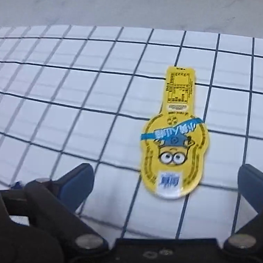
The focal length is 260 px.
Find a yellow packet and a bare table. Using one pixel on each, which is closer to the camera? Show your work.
Yellow packet: at (174, 148), depth ≈ 19.2 cm
Bare table: at (137, 5), depth ≈ 31.9 cm
Compare the depths: 19.2 < 31.9
Answer: yellow packet
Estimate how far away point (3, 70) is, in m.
0.277
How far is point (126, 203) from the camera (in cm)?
17.9
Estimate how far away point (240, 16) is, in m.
0.290
